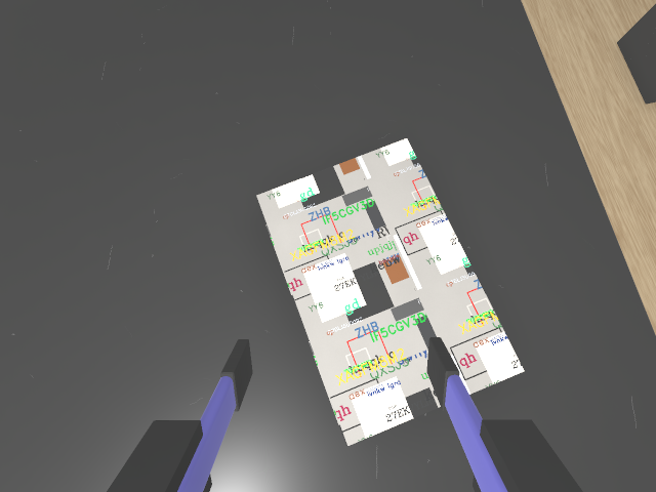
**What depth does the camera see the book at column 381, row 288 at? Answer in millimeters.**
approx. 219 mm

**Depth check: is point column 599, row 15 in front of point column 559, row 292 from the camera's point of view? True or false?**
false

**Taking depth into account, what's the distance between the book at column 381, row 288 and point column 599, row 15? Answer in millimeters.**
approx. 1937 mm

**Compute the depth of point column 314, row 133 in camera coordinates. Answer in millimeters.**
approx. 277 mm

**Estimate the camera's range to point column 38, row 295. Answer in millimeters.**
approx. 255 mm

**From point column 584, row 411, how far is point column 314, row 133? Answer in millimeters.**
approx. 290 mm

